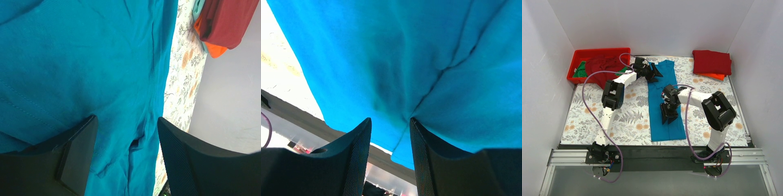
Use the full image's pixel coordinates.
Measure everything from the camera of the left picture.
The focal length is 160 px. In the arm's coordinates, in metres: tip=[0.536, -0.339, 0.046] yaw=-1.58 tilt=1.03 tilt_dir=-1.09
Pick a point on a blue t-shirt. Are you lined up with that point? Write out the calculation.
Blue t-shirt: at (82, 61)
Where the gripper would land, going straight down: (108, 112)
Error right in the picture ≈ -0.024 m
Error up in the picture ≈ 0.054 m
Picture right, in the arm's axes = (cos(yaw), sin(yaw)) = (cos(-1.58), sin(-1.58)) = (-0.009, -1.000)
Picture up, in the arm's axes = (-sin(yaw), cos(yaw)) = (1.000, -0.009)
Move = error right * picture right + error up * picture up = -0.024 * (-0.009, -1.000) + 0.054 * (1.000, -0.009) = (0.054, 0.024) m
Target = tip + move = (0.536, -0.339) + (0.054, 0.024) = (0.590, -0.315) m
Distance to move = sqrt(0.054^2 + 0.024^2) = 0.059 m
Lined up (within 0.02 m)? 0.059 >= 0.02, so no
